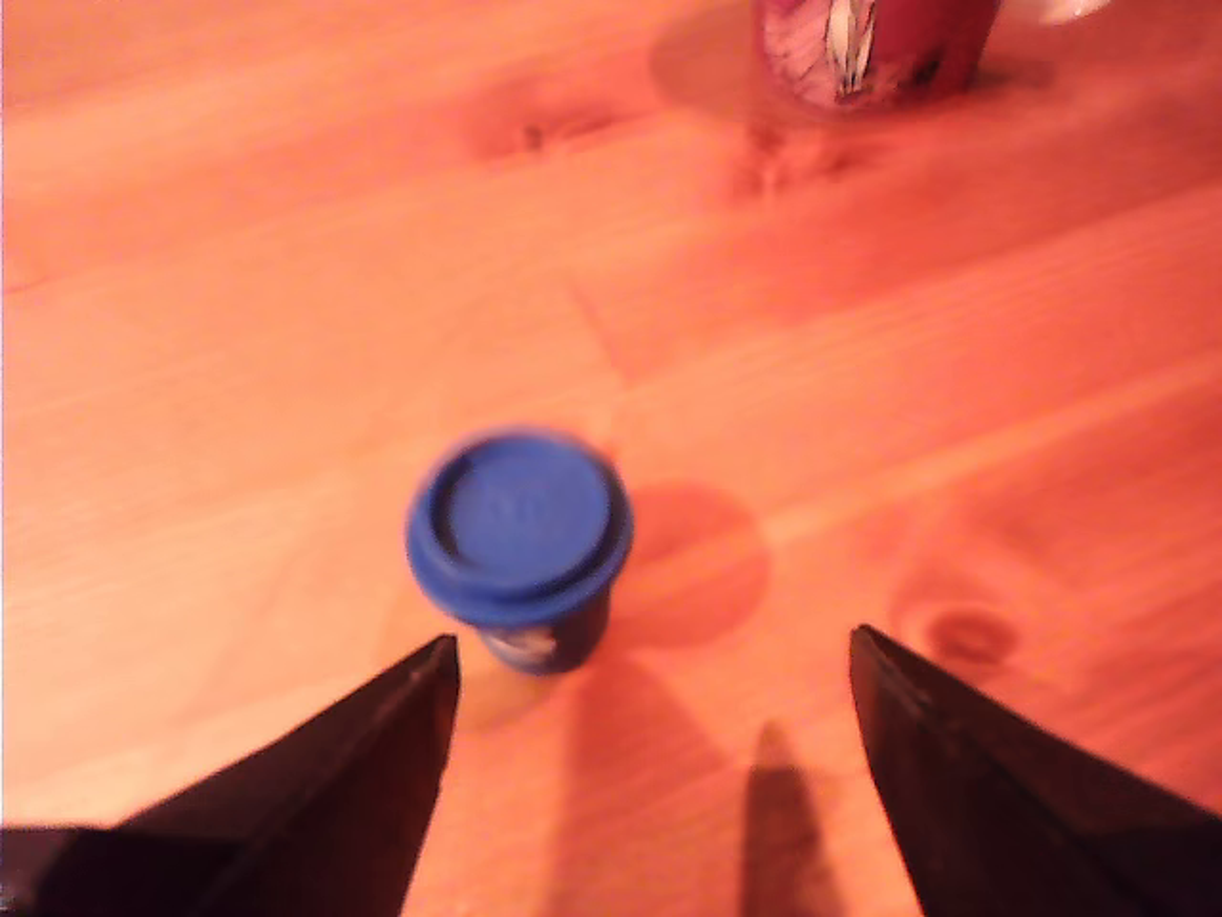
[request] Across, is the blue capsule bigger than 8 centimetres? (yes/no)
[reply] no
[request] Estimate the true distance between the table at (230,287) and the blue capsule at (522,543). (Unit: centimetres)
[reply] 14.3
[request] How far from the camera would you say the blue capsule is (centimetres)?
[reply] 13.1
